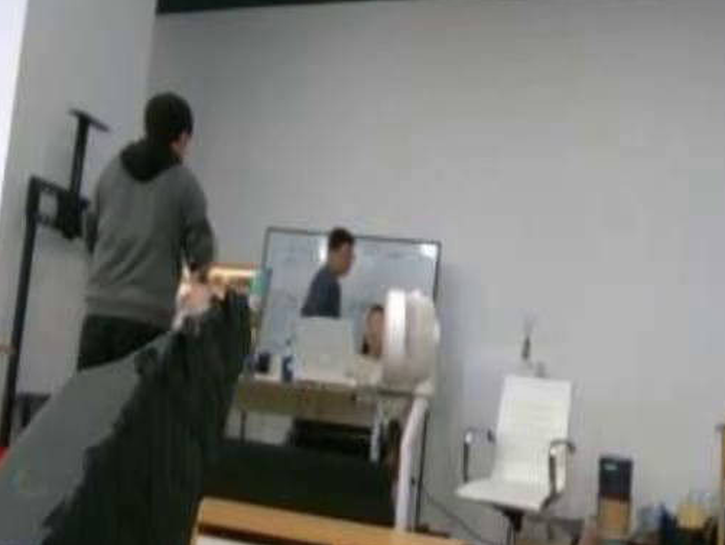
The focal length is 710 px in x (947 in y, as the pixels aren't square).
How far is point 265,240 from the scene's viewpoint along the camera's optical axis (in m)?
5.942

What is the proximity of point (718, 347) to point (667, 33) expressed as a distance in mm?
1720

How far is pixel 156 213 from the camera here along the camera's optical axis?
3.320m

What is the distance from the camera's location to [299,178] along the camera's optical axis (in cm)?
587.4

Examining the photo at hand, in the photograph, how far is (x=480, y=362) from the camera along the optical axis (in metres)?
5.145

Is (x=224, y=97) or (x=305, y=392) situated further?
(x=224, y=97)

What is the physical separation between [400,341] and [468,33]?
3282 mm

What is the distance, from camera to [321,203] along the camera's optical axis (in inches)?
227.47

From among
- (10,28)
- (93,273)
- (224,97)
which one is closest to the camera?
(93,273)

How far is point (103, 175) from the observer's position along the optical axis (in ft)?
11.325

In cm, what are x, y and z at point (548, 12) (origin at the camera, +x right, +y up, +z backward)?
(139.8, 146.7, -521.0)

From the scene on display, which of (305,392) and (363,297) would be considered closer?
(305,392)

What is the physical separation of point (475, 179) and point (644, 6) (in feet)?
5.052

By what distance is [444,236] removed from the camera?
535.0 cm

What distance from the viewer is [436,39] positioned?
5535mm

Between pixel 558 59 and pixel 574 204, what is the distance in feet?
2.728

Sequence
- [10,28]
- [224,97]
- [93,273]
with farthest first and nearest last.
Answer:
[224,97] → [10,28] → [93,273]

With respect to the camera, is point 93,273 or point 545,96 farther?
point 545,96

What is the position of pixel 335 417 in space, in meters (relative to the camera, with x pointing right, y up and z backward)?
(-0.116, -0.535, -3.584)

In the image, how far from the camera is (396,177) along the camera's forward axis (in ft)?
18.194

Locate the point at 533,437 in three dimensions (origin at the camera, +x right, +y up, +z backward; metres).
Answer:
(0.943, -0.670, -3.771)

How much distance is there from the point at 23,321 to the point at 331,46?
2684 millimetres

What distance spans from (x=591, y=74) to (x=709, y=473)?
7.456 ft
